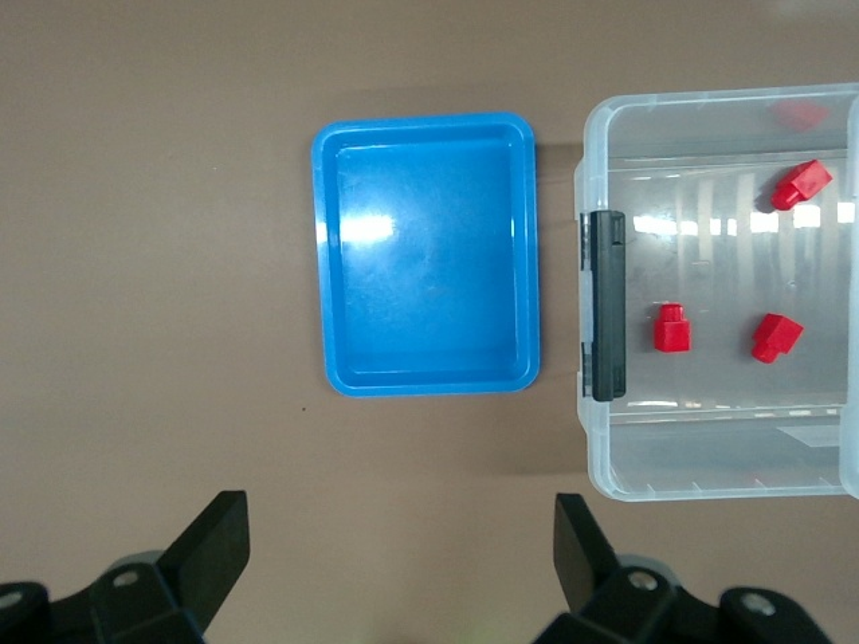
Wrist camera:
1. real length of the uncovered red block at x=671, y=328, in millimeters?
~60 mm
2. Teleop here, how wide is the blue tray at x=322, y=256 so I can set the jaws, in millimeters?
~265 mm
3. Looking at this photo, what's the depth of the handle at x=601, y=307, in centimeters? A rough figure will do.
~48 cm
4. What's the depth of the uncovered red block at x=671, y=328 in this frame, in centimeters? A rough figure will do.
~62 cm
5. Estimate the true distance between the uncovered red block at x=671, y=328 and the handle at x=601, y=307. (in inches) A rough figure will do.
~7 in
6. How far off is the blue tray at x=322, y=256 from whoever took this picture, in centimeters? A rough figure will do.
~63 cm
